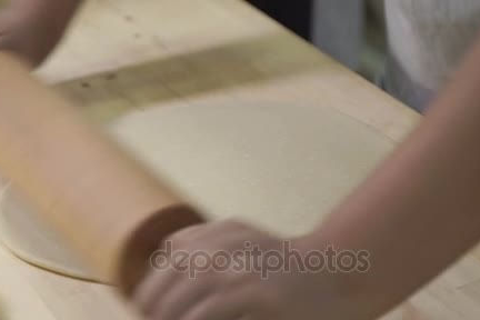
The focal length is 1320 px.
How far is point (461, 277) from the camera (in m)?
1.173
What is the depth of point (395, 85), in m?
1.634
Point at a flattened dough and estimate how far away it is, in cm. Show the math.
Location: (228, 169)
Edges: (1, 216), (388, 139)
Size in the image = sqrt((388 - 1)^2 + (216 - 139)^2) = 395 px
Real size: about 40.0 cm
Depth = focal length * real size / size in the image = 1320 * 40.0 / 395 = 133.7 cm
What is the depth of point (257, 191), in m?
1.287
